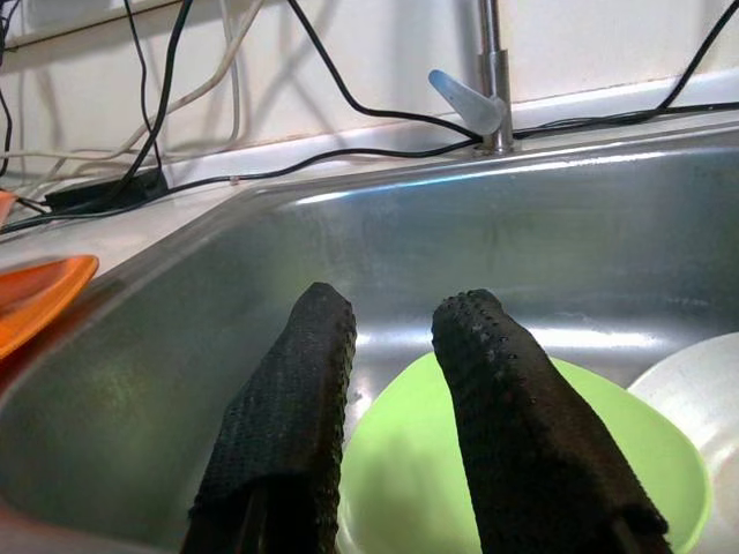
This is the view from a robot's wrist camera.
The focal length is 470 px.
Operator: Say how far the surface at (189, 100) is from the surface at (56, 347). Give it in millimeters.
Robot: The distance is about 336 millimeters.
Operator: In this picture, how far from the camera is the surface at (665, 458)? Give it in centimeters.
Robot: About 27.7 centimeters.
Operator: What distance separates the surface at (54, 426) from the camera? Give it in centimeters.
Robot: I'd estimate 22.8 centimeters.
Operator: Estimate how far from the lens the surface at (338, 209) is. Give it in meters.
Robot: I'd say 0.440 meters.
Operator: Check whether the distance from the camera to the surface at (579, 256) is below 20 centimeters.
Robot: Nope
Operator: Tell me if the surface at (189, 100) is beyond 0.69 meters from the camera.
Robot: Nope
